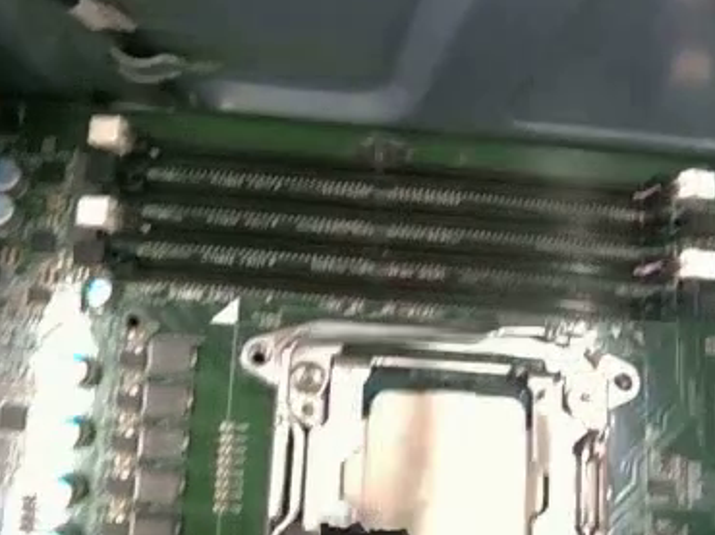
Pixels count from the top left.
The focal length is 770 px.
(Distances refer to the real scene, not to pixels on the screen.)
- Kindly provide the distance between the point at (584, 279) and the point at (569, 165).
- 0.032 m
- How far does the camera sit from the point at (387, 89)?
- 0.197 m
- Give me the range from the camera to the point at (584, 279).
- 0.207 m
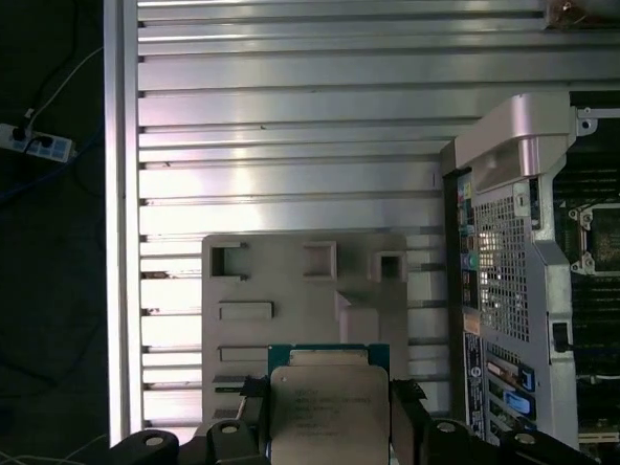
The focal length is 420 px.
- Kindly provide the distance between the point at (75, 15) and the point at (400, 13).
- 1.260 m
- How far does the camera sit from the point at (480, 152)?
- 0.346 m
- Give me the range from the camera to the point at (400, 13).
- 0.462 m
